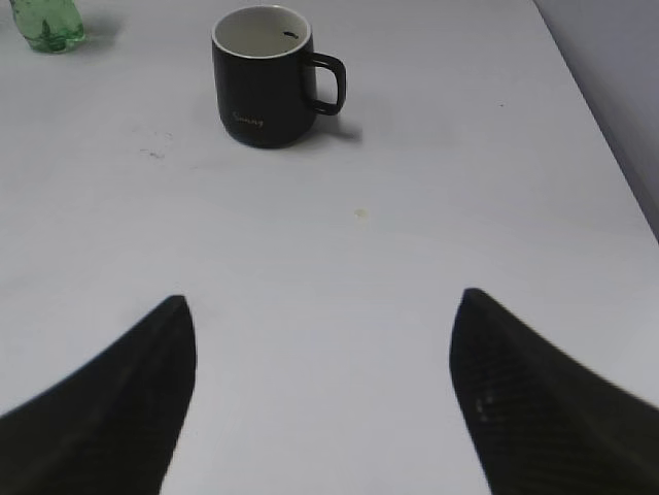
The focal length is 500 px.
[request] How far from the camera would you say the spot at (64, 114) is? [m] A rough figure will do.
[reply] 0.46 metres
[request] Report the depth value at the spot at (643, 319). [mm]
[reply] 353 millimetres
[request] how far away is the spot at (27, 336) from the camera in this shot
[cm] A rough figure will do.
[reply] 33 centimetres
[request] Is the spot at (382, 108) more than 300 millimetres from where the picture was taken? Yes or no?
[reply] Yes
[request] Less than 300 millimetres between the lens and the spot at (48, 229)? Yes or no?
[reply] No
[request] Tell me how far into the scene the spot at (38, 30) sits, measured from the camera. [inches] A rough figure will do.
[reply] 19 inches
